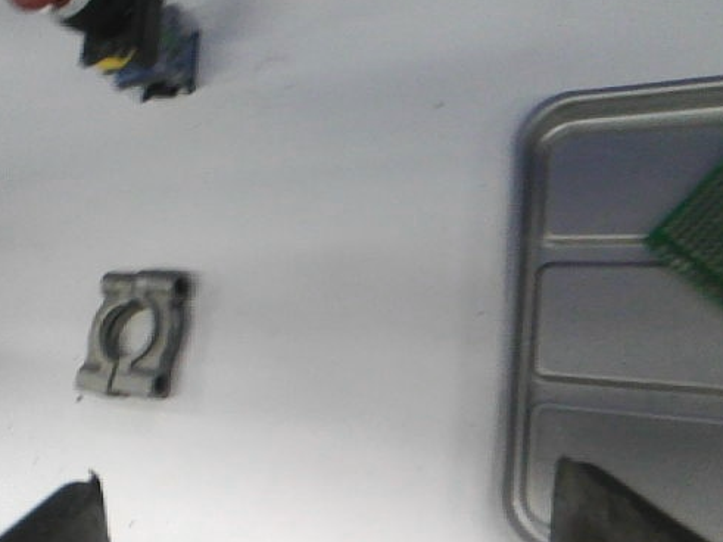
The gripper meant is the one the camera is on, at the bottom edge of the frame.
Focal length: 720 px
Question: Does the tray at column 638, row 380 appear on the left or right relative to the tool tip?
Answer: Right!

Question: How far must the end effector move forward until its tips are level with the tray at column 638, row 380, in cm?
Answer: About 9.8cm along the axis.

